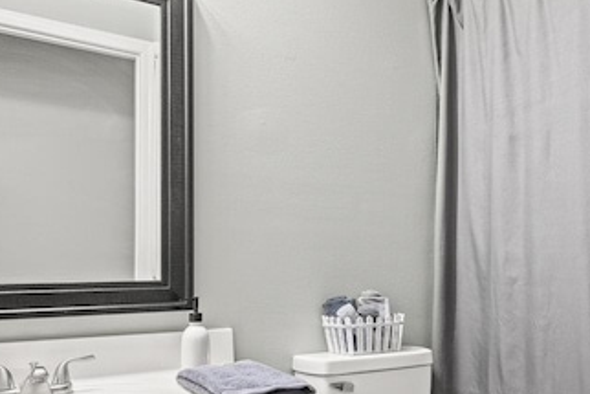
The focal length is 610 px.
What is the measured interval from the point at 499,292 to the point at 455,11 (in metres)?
1.00

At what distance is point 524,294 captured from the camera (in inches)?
69.2

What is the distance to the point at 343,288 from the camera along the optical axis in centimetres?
193

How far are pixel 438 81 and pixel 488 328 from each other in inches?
35.4

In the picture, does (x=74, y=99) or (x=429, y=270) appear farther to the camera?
(x=429, y=270)

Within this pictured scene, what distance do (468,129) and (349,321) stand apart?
2.59 ft

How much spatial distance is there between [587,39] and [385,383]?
1.14m

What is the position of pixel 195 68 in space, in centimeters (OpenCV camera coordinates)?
(-26, -34, 176)

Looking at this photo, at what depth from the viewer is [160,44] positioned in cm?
172

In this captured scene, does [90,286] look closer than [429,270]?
Yes

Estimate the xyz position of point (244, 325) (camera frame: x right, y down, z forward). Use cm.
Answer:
(-14, 37, 176)

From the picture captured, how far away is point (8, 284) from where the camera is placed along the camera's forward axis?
1495 mm

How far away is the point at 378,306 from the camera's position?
1.81m

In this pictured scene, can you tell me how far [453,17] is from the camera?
215 centimetres

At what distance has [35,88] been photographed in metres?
1.59

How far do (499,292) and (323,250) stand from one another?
576 millimetres

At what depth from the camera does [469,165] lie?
6.61ft

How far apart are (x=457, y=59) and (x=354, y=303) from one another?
940 mm

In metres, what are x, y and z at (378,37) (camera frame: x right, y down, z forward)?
(0.29, -0.53, 2.09)

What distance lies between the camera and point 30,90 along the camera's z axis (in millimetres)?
1581
